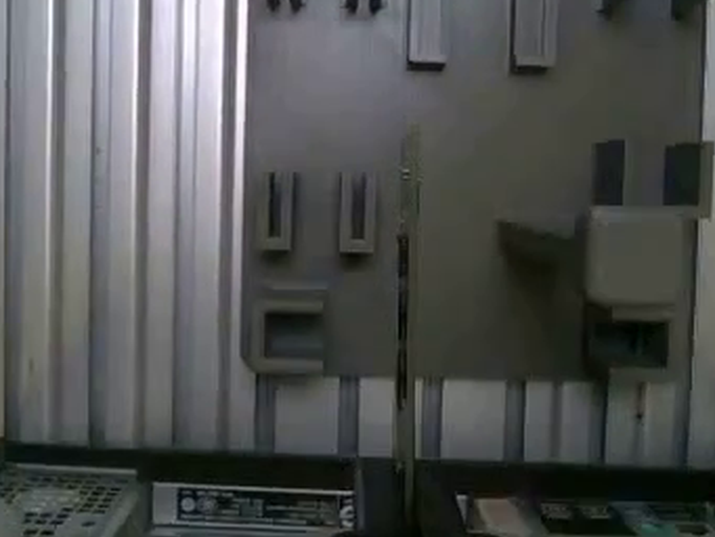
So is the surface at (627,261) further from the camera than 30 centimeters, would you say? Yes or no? no
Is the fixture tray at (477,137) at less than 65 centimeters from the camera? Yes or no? yes
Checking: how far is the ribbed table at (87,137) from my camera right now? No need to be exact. 38 centimeters
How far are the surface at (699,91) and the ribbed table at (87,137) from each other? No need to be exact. 28 centimeters
